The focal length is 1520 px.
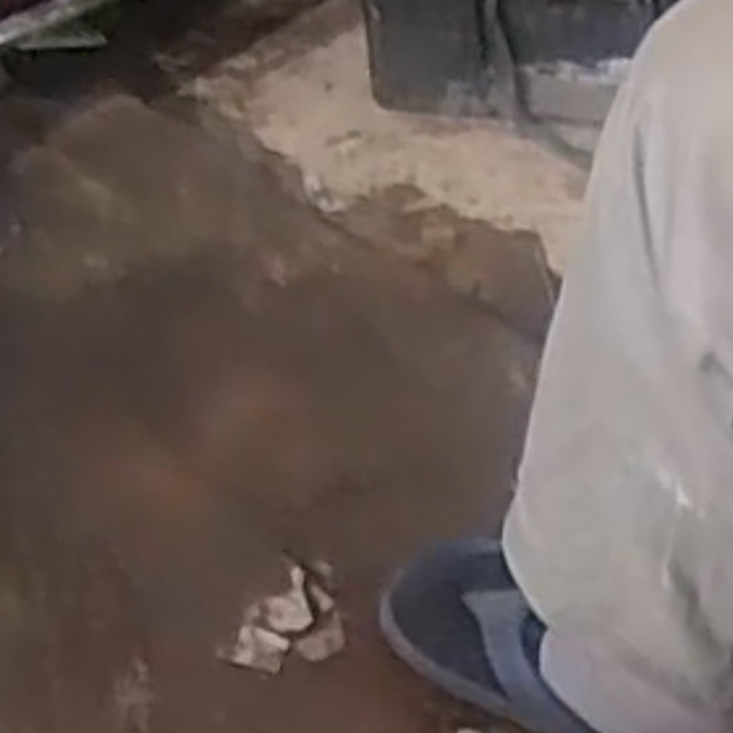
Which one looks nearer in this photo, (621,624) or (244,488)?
(621,624)

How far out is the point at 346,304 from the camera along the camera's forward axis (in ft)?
3.794

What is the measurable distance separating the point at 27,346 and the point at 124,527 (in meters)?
0.187

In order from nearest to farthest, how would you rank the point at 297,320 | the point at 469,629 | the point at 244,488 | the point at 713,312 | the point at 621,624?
the point at 713,312 < the point at 621,624 < the point at 469,629 < the point at 244,488 < the point at 297,320

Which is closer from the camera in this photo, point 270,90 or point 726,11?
point 726,11

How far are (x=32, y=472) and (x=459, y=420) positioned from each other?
0.297 m

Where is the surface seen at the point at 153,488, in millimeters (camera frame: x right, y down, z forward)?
(-145, 82, 1059)

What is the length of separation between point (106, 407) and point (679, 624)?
550mm

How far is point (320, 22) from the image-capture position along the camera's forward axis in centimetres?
144.0

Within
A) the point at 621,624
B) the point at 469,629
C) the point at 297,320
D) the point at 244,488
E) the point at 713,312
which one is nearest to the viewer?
the point at 713,312

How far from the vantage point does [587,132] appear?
127.4 centimetres

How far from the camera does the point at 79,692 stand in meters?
0.942

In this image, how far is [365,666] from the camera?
93.7 centimetres

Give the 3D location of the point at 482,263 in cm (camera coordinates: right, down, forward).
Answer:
(9.0, -8.0, 117.7)

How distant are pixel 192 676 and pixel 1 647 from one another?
4.88 inches

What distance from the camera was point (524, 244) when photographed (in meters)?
1.187

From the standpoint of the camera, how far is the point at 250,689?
935mm

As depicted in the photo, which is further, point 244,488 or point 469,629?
point 244,488

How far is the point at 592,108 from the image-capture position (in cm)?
127.8

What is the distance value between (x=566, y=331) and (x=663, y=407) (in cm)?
11.5

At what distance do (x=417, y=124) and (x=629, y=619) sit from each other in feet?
2.246

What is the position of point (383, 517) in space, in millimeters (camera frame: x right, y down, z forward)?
(12, 99, 1028)

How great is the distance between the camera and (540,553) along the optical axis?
738 millimetres
